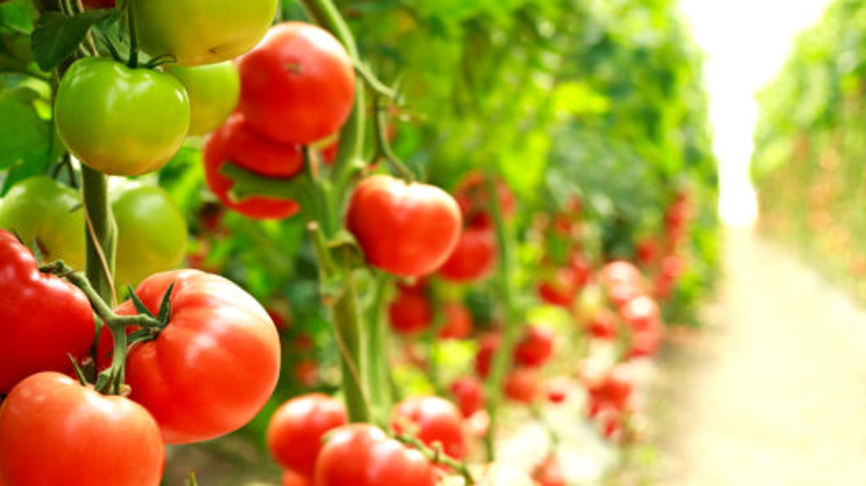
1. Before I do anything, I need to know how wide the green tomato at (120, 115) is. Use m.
0.061
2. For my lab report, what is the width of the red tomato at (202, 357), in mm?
79
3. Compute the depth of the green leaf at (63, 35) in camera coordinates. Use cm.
60.0
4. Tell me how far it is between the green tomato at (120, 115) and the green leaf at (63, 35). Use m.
0.042
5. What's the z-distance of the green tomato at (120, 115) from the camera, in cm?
61.1
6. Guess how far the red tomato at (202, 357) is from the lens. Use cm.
62.9
